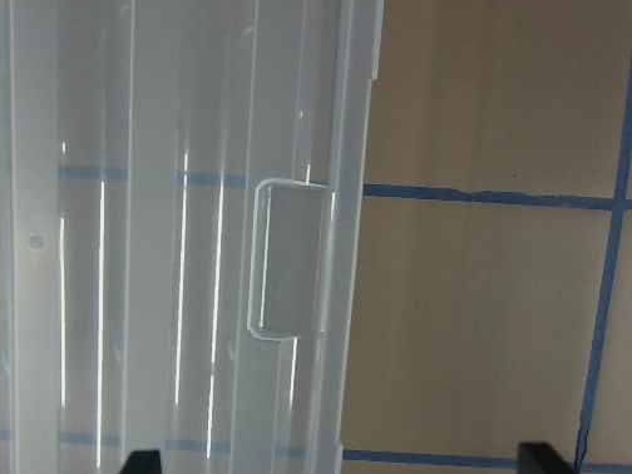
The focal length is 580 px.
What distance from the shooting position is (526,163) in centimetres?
48.8

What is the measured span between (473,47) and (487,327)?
0.767ft

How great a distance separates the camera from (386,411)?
0.518 metres

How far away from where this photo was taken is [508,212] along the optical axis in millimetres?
494

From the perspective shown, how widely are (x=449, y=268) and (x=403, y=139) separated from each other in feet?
0.381

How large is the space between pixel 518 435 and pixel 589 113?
284mm

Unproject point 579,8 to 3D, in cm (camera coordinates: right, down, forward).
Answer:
(20.8, -18.0, 47.1)

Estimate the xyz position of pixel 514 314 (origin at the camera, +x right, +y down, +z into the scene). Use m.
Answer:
(0.171, 0.066, 0.507)

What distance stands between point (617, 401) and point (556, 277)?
0.130 m

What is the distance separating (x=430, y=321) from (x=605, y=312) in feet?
0.491

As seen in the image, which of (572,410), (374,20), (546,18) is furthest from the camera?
(572,410)

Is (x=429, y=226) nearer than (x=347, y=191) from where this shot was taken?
No

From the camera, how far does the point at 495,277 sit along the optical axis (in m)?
0.502

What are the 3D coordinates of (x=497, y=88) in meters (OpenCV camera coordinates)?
(0.146, -0.120, 0.478)

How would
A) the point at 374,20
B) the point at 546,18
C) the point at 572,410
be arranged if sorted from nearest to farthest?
the point at 374,20, the point at 546,18, the point at 572,410

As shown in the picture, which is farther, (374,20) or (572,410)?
(572,410)

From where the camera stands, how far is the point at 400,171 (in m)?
0.486

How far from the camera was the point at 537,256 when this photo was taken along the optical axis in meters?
0.500

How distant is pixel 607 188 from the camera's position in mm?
493

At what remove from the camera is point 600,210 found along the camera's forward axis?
0.496 m

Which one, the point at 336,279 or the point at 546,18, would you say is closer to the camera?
the point at 336,279

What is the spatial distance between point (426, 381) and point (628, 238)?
0.208 meters

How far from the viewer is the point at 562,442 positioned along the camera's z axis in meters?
0.528
